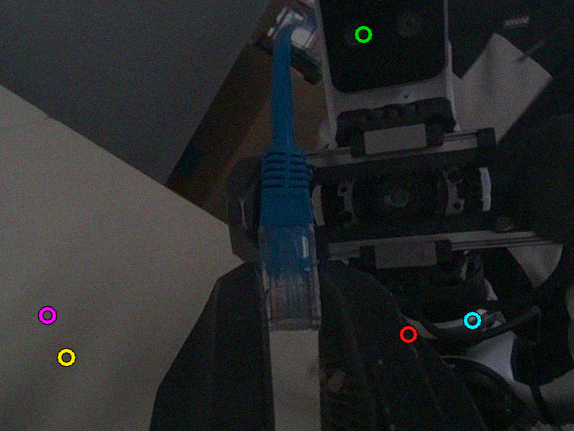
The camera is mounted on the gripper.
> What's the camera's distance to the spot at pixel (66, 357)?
11.6 inches
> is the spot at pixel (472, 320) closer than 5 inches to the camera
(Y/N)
N
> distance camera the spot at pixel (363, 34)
6.7 inches
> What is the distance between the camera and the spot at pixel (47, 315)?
12.3 inches
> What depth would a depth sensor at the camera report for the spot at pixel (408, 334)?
2.8 inches
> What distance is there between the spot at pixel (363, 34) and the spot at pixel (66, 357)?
9.9 inches
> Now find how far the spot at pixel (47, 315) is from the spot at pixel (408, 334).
11.8 inches
